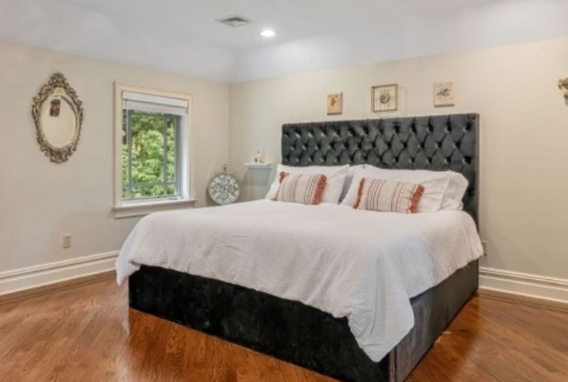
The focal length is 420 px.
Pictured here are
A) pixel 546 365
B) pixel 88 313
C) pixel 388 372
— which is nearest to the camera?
pixel 388 372

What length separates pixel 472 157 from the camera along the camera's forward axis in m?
3.89

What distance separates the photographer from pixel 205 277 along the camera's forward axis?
2.85 m

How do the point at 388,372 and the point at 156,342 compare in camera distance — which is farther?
the point at 156,342

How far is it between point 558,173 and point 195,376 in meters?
3.20

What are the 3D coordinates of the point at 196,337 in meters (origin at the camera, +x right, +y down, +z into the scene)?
(-0.59, 0.96, 2.86)

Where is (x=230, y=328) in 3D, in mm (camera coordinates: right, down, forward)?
(-354, 864, 2780)

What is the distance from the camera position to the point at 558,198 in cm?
364

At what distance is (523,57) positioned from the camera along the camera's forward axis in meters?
3.69

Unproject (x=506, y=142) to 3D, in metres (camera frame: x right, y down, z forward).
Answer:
(1.92, -0.44, 3.82)

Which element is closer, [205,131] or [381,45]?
[381,45]

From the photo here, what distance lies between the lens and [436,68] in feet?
13.4

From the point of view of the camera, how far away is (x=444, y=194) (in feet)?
12.2

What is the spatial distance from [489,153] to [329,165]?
5.03 feet

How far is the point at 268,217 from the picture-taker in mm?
3038

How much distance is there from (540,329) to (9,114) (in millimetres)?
4408

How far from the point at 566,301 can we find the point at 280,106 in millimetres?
3343

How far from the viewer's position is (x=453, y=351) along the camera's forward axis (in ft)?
9.08

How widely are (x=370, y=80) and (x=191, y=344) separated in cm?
312

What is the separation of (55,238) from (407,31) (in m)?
3.90

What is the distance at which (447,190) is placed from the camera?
3775 millimetres

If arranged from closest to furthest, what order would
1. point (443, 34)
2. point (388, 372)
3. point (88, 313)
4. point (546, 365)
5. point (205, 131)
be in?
point (388, 372)
point (546, 365)
point (88, 313)
point (443, 34)
point (205, 131)

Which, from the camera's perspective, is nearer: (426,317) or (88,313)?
(426,317)
